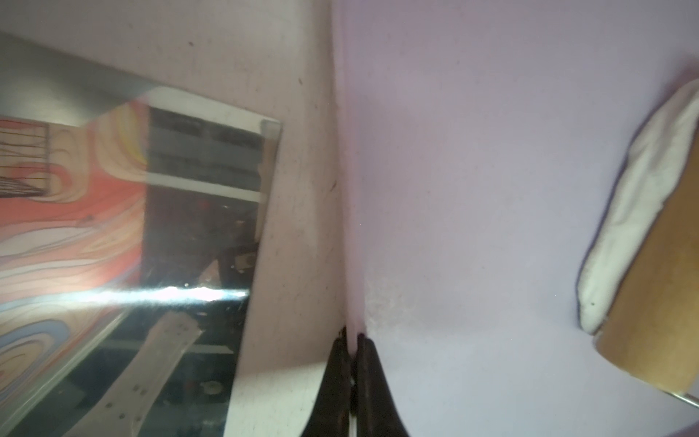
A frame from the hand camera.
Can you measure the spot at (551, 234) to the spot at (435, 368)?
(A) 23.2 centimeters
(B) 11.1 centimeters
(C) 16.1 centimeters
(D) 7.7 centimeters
D
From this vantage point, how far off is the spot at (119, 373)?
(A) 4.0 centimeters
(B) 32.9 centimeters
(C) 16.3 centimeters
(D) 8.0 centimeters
D
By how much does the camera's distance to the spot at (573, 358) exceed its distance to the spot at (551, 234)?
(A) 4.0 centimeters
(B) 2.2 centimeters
B
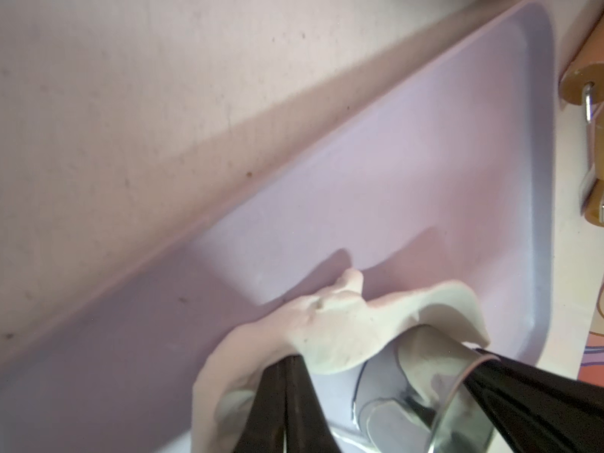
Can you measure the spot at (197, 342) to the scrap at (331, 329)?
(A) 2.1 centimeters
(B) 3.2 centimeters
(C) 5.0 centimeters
C
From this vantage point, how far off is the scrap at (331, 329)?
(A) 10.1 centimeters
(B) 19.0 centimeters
A
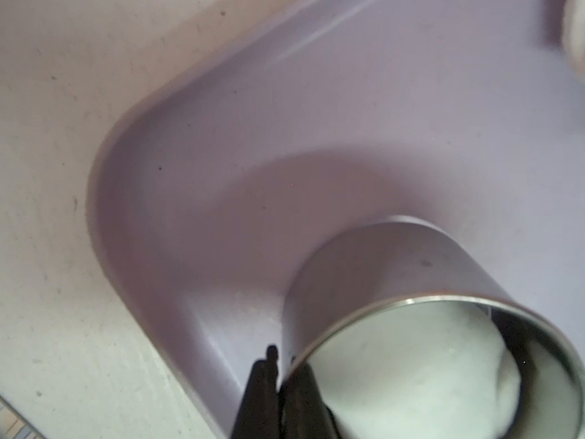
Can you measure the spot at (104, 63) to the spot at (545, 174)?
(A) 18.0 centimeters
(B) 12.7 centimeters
B
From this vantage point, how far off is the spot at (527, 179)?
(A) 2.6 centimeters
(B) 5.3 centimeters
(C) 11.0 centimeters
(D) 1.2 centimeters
C
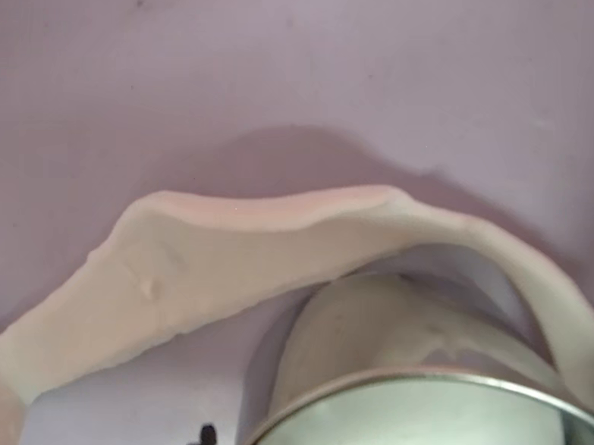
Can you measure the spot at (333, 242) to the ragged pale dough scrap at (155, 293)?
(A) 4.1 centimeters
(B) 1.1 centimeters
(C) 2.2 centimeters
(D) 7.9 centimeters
A
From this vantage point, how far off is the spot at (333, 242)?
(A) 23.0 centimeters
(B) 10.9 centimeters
B
